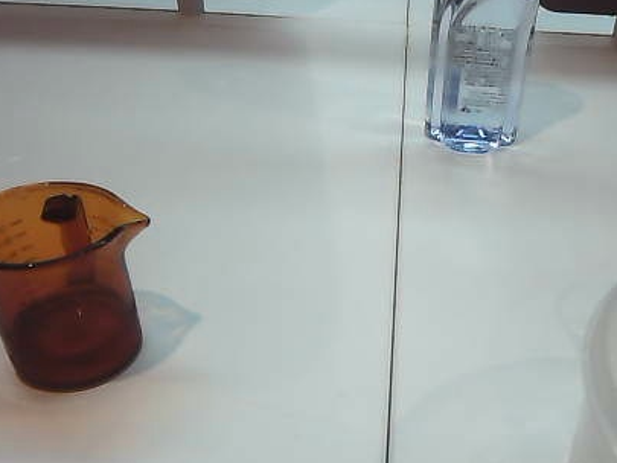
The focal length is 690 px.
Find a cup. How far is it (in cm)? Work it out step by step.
Position in the image: (49, 290)
Edge pixels: (13, 188), (127, 366)
Size in the image = √((127 - 13)² + (366 - 188)²) = 211 px
True size ≈ 8.0 cm
Distance from the camera = focal length × true size / size in the image = 690 × 8.0 / 211 = 26.2 cm
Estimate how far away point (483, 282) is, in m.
0.33
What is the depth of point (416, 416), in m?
0.27
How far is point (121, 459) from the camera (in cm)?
24.6
